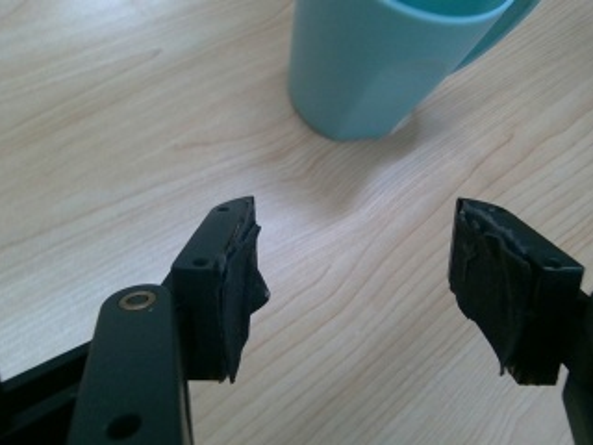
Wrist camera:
I want the depth gap: how far behind the surface at 193,292 is the surface at 178,141? Tell me briefly.
Approximately 5.5 inches.
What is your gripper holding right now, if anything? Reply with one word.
Nothing
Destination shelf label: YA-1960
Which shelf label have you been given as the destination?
The destination shelf label is YA-1960.
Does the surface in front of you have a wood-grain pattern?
Yes, the surface has a light wood-grain pattern.
Nearer to camera: the surface at 560,295, or the surface at 138,121? Tell me briefly.
The surface at 560,295, I think.
Distance of the mug at 377,63 from the lens? Tell me briefly.
The camera is 6.6 inches from the mug at 377,63.
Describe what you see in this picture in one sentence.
My open black gripper is over a light wood-grain surface, with a teal mug standing just beyond it.
Tell me how far into the scene the surface at 523,203 sits, measured from the camera. Tell me briefly.
I'd estimate 9.5 inches.
